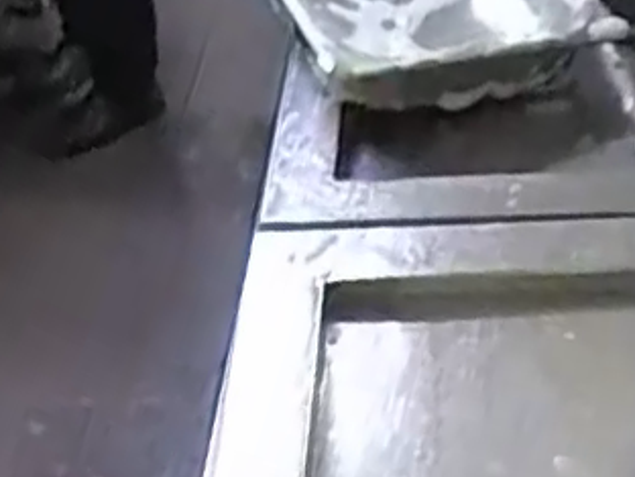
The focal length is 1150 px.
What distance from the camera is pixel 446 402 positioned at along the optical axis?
71.8 cm

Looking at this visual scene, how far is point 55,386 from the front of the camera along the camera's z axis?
6.571ft

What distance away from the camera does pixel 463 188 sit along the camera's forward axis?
83.6 centimetres

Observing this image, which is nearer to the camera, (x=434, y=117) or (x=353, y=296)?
(x=353, y=296)

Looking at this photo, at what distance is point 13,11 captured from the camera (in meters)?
2.629

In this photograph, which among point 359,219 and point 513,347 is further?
point 359,219

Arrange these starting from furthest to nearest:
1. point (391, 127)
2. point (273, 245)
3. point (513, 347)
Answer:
point (391, 127)
point (273, 245)
point (513, 347)

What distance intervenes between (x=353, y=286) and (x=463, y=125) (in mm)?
250

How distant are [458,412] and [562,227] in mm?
174

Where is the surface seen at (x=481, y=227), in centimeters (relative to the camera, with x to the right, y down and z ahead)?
(11.7, -0.8, 81.1)

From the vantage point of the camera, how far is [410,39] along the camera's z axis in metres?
1.038

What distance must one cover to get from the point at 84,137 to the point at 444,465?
204.6 centimetres

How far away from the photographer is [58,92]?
262.0cm

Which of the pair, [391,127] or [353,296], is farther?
[391,127]

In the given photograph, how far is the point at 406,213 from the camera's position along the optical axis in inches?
33.75

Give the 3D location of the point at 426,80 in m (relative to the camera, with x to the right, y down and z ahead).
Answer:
(0.089, -0.129, 0.932)

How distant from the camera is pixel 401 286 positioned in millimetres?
787

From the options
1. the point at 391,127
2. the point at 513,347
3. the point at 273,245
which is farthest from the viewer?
the point at 391,127

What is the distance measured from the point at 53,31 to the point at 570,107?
6.020ft

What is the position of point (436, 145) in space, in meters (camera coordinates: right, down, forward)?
(0.101, -0.079, 0.971)

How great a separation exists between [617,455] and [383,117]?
1.232 feet

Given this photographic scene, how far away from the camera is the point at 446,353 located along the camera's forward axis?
74.8 centimetres

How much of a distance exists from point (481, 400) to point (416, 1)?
492mm
